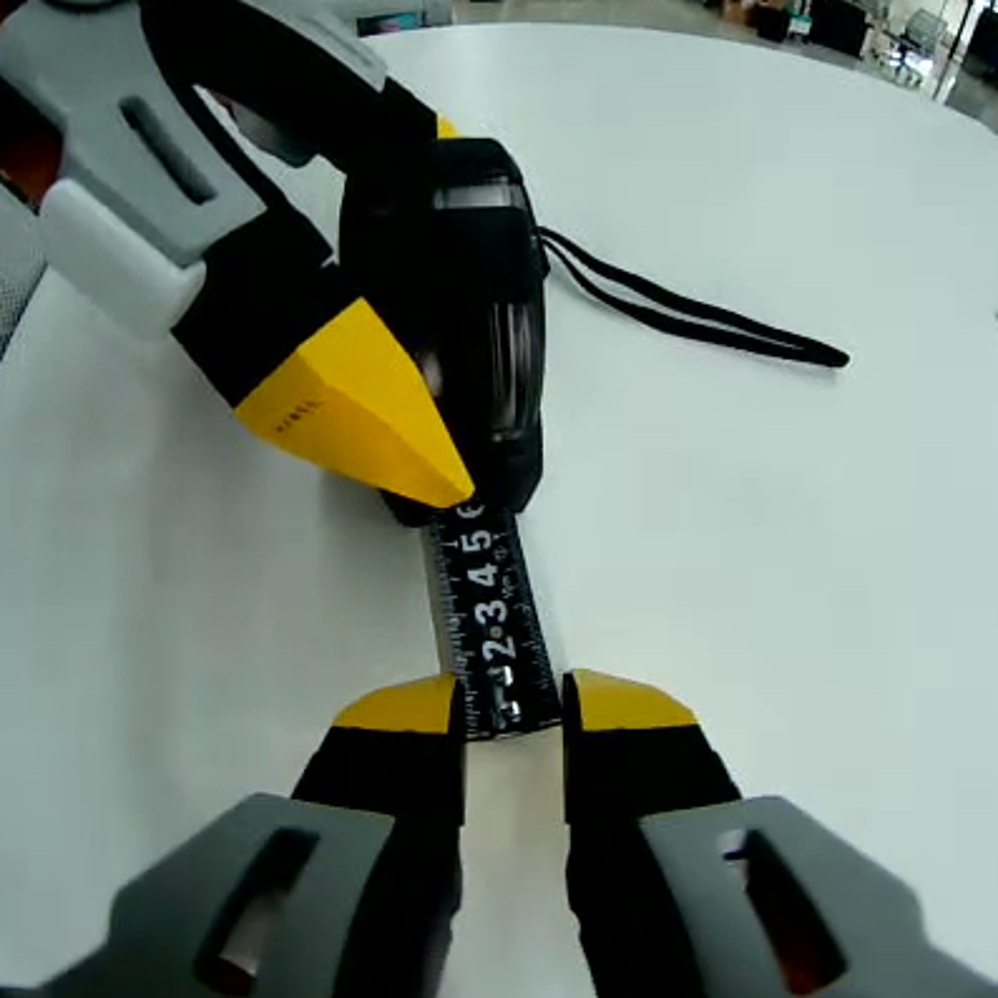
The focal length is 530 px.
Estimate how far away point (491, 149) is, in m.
0.113
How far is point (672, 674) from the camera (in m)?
0.128
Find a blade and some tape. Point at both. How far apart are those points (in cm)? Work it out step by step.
Blade: at (478, 599), depth ≈ 12.1 cm
Tape: at (461, 280), depth ≈ 10.6 cm
Difference in the image plane ≈ 7.1 cm
Depth difference = 12.1 - 10.6 = 1.5 cm
Distance = √(difference in the image plane² + depth difference²) = √(7.1² + 1.5²) = 7.3 cm
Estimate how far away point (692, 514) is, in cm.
15.3
